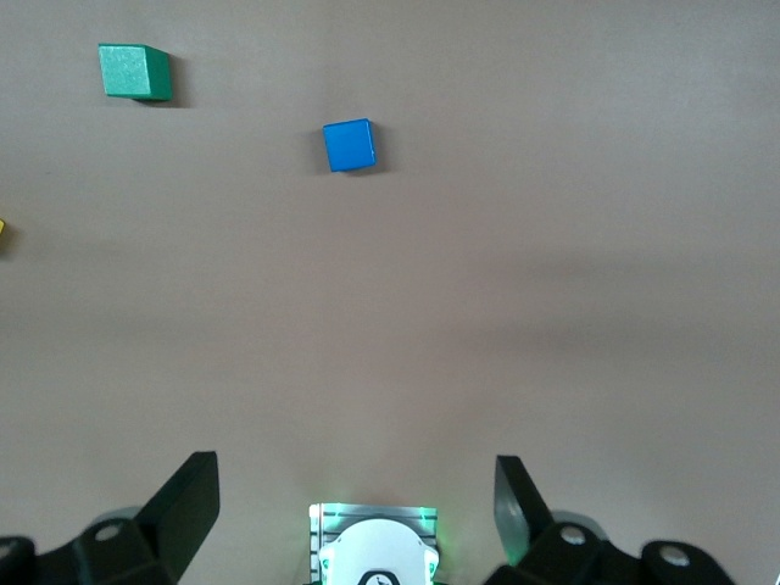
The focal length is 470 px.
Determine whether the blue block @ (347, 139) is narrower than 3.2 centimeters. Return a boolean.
false
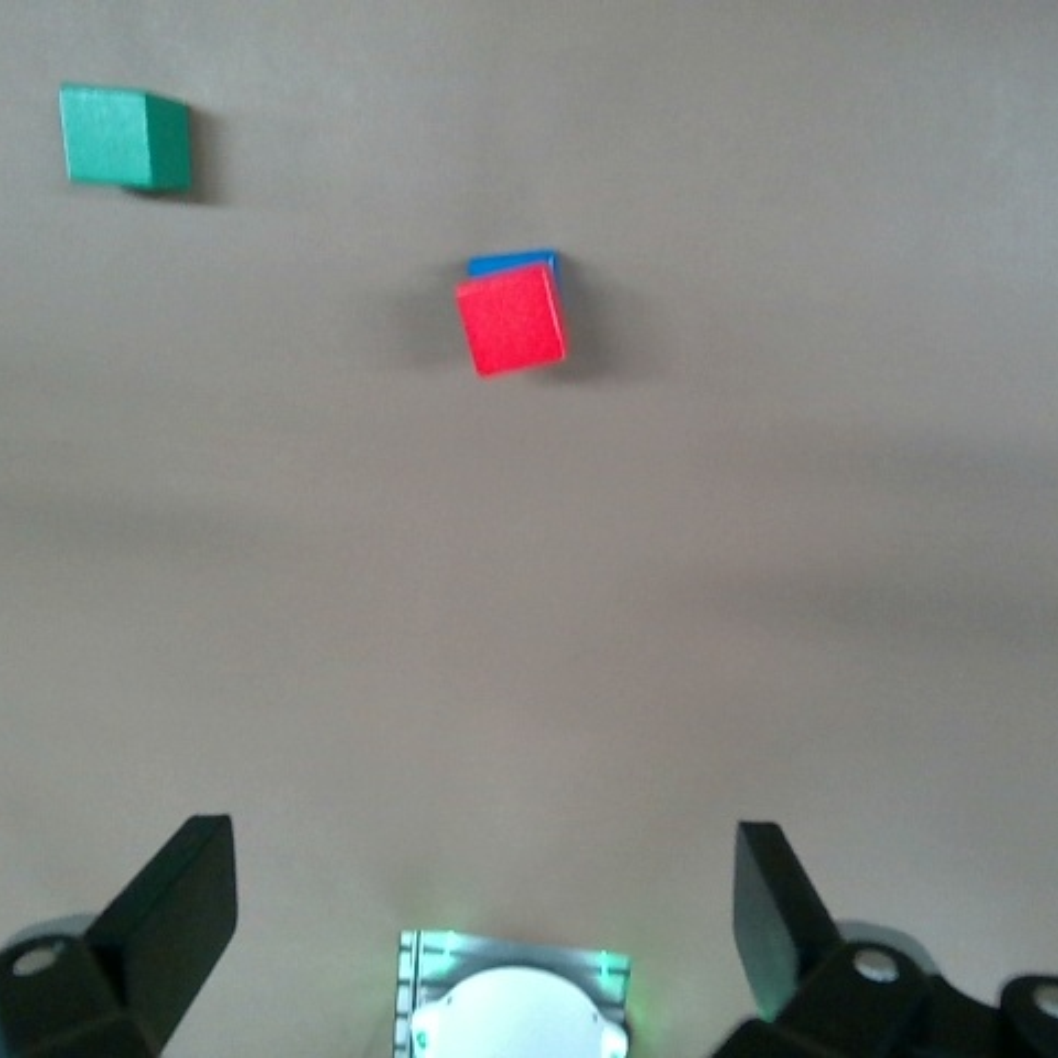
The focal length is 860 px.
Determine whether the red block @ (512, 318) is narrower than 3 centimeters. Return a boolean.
false
